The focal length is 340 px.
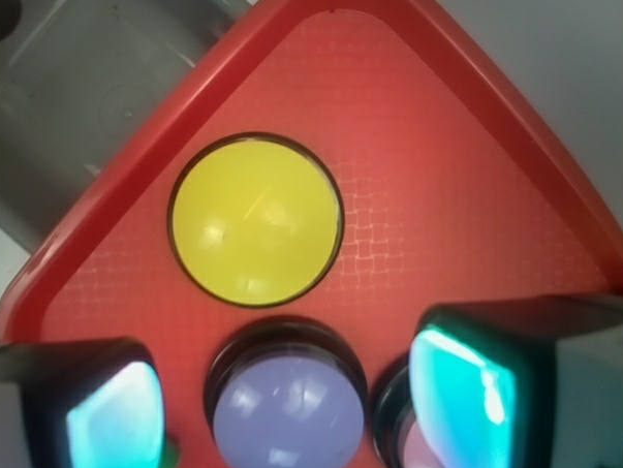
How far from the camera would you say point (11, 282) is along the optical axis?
5.99 inches

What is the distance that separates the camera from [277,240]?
14.6cm

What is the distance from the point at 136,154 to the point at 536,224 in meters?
0.220

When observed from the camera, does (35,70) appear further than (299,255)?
Yes

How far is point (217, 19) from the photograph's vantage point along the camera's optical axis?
0.583 feet

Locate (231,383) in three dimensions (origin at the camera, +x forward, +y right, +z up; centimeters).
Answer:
(15.0, -3.6, -6.8)

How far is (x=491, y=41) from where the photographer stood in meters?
0.189

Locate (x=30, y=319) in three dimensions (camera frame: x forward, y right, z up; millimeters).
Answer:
(160, -146, -45)

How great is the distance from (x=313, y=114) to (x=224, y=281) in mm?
96

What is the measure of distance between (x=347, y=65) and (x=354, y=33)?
18 mm

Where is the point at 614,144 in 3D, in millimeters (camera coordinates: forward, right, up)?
(206, 192, 57)

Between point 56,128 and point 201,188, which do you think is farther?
point 56,128

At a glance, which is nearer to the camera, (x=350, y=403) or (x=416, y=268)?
(x=350, y=403)

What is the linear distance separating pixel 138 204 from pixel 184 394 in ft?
0.344

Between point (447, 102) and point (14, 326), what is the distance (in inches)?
10.10

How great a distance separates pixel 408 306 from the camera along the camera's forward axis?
0.628 ft

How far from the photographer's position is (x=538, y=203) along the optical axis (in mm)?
198

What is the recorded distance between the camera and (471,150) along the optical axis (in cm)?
19.0

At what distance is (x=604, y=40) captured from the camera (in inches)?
7.90

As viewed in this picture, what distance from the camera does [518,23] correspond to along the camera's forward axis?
0.629 ft

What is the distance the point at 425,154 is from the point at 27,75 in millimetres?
257
